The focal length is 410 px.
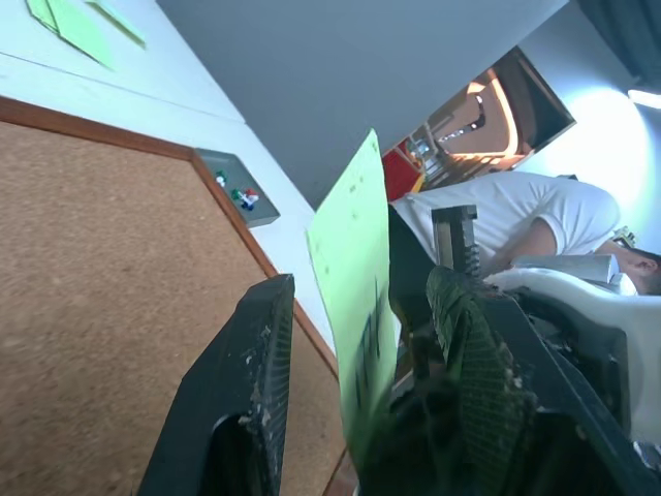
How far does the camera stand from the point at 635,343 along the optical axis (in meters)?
0.110

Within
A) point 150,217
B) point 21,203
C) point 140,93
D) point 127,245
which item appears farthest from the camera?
point 140,93

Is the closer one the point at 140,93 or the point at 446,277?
the point at 446,277

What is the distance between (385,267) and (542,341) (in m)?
0.060

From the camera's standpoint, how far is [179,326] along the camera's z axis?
0.223 m

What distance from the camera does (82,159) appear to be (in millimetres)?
244

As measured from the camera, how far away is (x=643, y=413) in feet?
0.346

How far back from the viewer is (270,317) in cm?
7.6

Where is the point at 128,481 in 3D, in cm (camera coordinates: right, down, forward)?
(-7.4, 8.5, 15.1)

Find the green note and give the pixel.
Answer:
[351,259]

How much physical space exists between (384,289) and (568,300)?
59 millimetres

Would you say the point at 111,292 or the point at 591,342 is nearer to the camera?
the point at 591,342

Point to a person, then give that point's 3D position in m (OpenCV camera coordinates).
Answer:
[515, 211], at (0.447, -0.100, 0.968)

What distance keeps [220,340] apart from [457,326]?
5.1 centimetres

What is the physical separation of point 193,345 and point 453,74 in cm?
73.7

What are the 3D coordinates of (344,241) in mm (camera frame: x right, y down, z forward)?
(3, -3, 90)

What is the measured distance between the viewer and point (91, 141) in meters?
0.263

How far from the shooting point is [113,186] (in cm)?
25.2

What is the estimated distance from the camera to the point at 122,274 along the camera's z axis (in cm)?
21.3
